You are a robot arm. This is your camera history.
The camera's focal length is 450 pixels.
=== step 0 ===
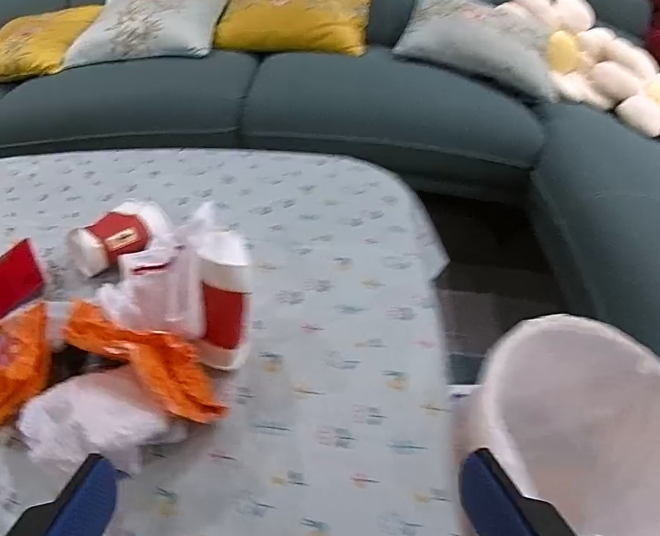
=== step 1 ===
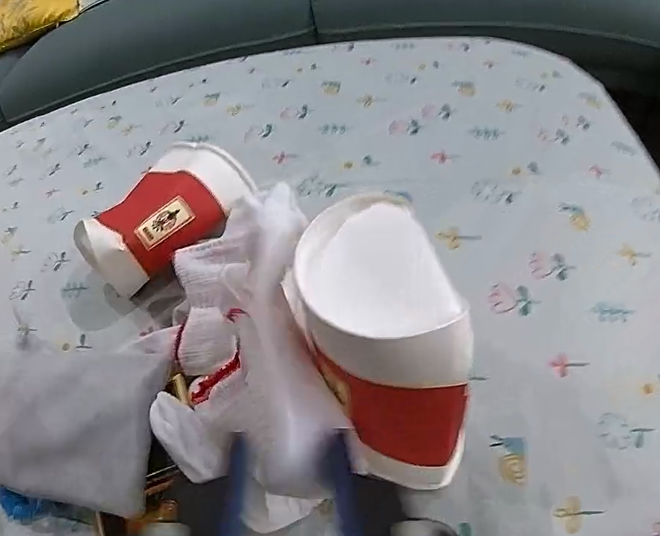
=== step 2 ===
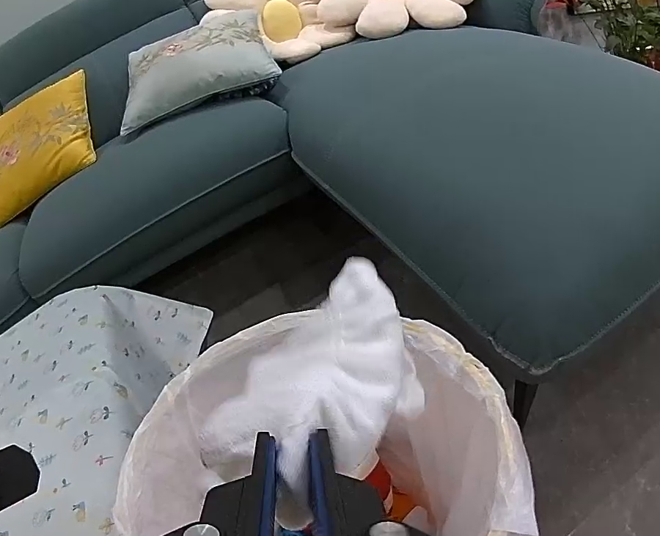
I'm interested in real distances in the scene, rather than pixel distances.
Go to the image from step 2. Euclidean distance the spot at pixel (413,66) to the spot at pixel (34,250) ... 90.7 centimetres
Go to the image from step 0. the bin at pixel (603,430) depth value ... 40.1 centimetres
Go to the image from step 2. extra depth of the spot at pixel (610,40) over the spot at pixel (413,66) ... 36.6 centimetres
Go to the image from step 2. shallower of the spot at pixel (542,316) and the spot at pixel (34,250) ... the spot at pixel (542,316)
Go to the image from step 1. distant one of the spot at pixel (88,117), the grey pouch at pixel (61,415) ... the spot at pixel (88,117)
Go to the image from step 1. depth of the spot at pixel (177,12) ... 70.3 centimetres
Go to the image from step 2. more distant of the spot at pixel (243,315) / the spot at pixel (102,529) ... the spot at pixel (243,315)
